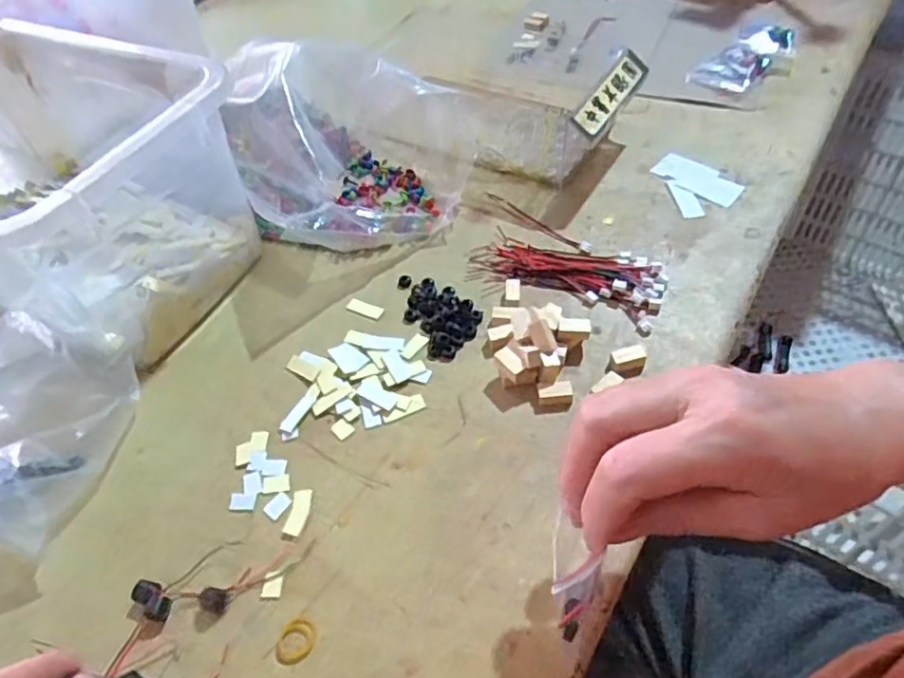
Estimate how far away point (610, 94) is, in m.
0.49
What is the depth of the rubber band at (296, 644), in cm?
30.5
